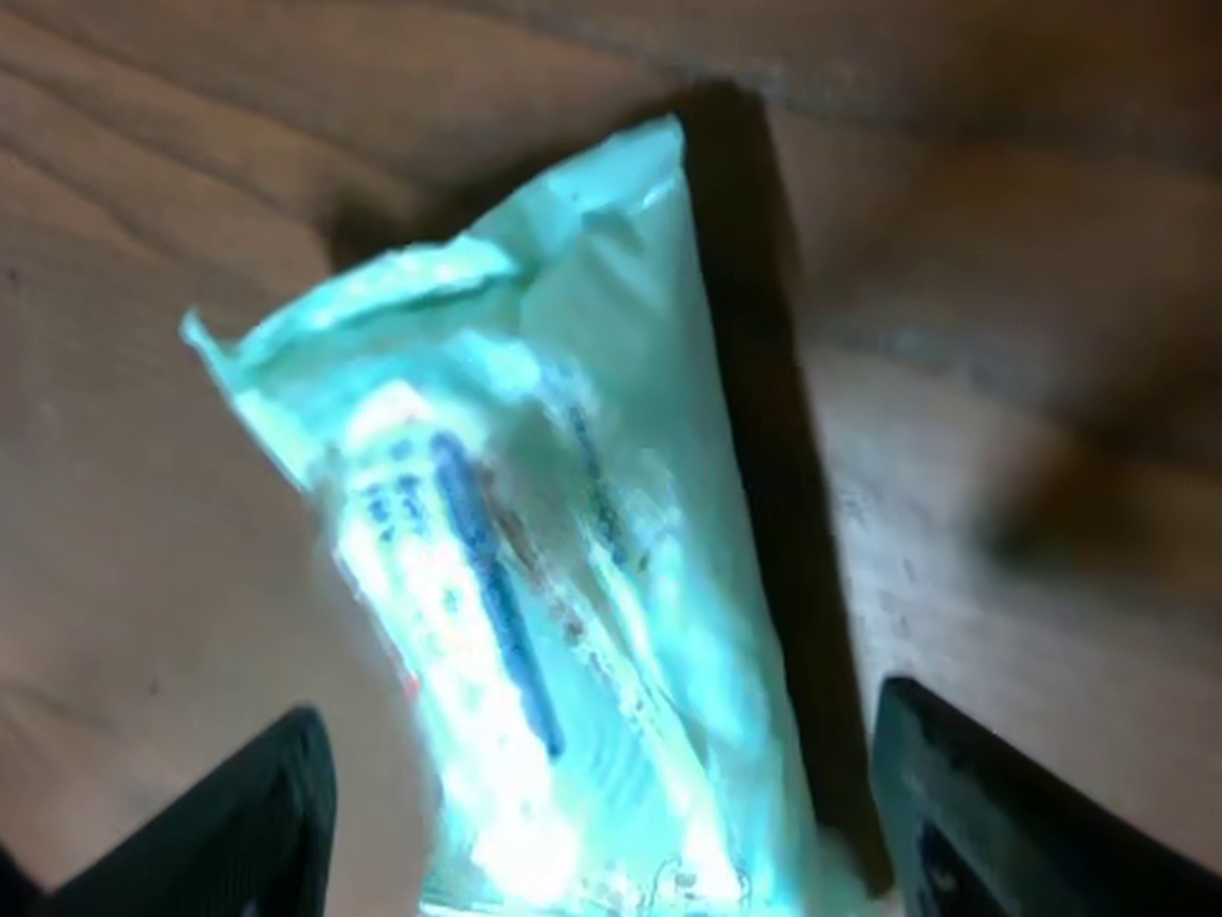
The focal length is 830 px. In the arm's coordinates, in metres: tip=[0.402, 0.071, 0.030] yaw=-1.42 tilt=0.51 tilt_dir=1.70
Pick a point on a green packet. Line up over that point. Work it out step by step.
Green packet: pixel (474, 393)
Where the gripper would land: (613, 710)
Gap right in the image ≈ -0.018 m
Gap up in the image ≈ 0.038 m
Image right, in the arm's axes = (cos(yaw), sin(yaw)) = (cos(-1.42), sin(-1.42)) = (0.150, -0.989)
Image up, in the arm's axes = (-sin(yaw), cos(yaw)) = (0.989, 0.150)
Move = gap right * image right + gap up * image up = -0.018 * (0.150, -0.989) + 0.038 * (0.989, 0.150) = (0.035, 0.024) m
Goal = tip + move = (0.402, 0.071) + (0.035, 0.024) = (0.437, 0.095) m
Distance to move = sqrt(0.035^2 + 0.024^2) = 0.042 m
Lined up before the move (within 0.02 m)? 0.042 >= 0.02, so no
